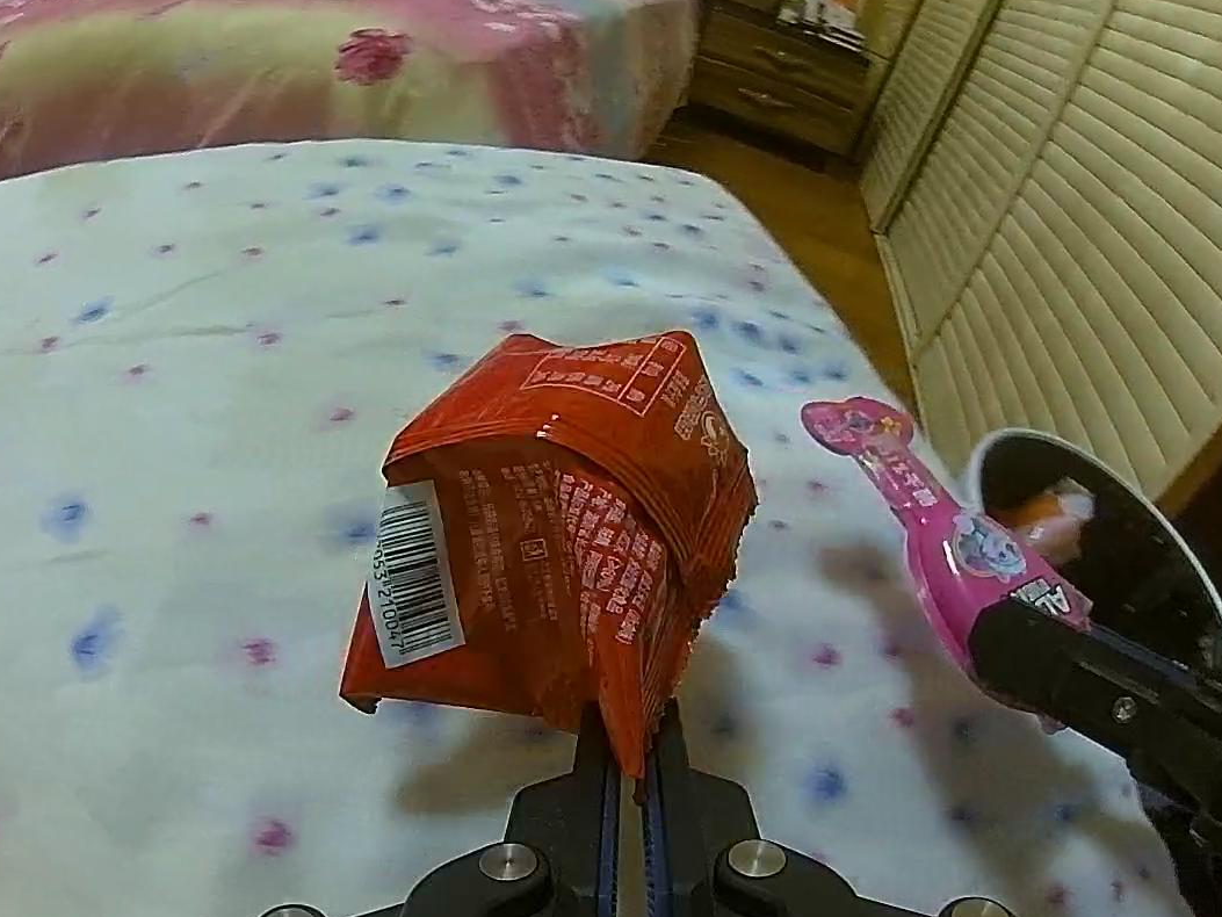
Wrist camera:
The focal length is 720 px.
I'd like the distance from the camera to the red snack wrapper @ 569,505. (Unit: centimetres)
10.2 centimetres.
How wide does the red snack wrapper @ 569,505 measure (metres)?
0.057 metres.
